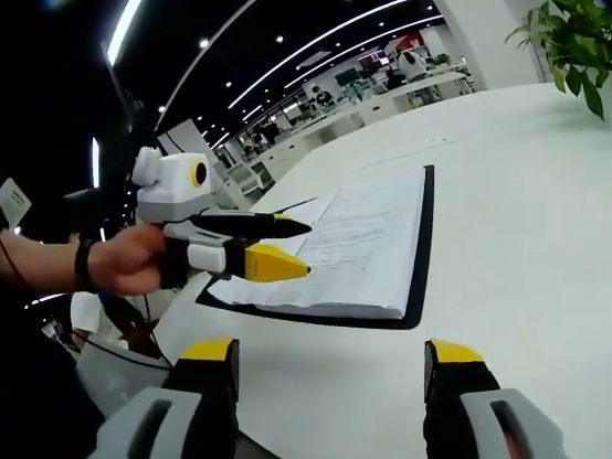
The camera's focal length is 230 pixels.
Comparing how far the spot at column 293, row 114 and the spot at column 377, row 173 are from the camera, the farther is the spot at column 293, row 114.
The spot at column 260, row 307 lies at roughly 31 centimetres from the camera.
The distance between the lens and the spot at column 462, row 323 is 14 centimetres.
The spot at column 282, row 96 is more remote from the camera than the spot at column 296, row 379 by 504 centimetres.
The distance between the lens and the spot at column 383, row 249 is 25 centimetres.
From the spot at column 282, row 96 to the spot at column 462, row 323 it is 619 centimetres.
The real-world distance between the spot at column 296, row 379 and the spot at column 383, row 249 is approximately 16 centimetres.
